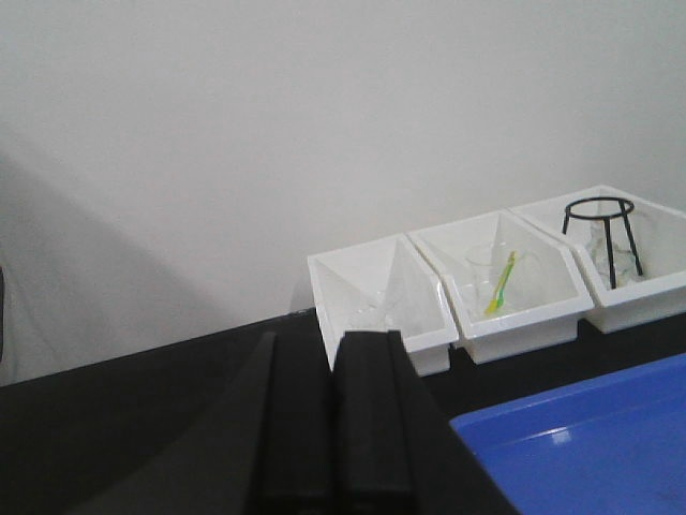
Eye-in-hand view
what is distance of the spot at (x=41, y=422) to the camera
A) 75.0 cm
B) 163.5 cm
A
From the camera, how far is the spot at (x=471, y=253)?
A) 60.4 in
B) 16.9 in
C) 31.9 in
C
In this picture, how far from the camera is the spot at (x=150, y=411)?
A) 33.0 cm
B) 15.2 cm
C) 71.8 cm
C
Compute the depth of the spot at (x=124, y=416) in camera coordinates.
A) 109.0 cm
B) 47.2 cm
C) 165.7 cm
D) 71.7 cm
D
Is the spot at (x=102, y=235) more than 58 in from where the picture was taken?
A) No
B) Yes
A
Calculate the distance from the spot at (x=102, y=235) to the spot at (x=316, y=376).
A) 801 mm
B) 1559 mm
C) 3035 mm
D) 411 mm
A
